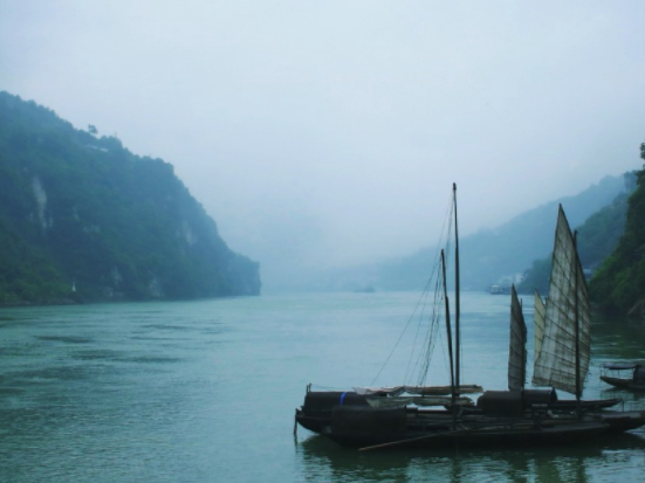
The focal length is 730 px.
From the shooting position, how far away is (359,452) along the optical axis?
2375cm

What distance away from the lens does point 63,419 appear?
31010 mm

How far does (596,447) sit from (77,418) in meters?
20.9

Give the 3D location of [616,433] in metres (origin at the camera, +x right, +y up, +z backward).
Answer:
(10.01, -6.54, -24.37)

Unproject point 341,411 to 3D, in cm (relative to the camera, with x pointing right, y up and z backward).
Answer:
(62, -557, -2382)

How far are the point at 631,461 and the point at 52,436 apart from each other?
20.4 m

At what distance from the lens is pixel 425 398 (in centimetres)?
2875

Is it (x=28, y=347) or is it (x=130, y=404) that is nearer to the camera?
(x=130, y=404)

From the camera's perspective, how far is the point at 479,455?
23.1 meters

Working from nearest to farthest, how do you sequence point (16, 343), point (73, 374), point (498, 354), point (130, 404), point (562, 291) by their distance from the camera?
point (562, 291)
point (130, 404)
point (73, 374)
point (498, 354)
point (16, 343)

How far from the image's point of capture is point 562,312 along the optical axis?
26.7 m

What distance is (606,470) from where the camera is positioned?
69.9 feet

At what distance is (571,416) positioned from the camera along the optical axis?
81.7ft

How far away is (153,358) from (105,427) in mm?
25900

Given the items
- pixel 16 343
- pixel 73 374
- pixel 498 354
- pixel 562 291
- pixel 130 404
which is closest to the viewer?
pixel 562 291

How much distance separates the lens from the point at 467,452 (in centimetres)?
2347

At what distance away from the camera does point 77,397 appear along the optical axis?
121 feet

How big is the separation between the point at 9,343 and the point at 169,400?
3356cm

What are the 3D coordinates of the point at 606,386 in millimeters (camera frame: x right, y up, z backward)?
(14349, -7322, -36098)

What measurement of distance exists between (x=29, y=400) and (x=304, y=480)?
19.3 metres

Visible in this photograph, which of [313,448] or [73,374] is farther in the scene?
[73,374]

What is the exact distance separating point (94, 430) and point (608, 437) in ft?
62.7

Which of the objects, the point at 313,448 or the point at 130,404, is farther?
the point at 130,404
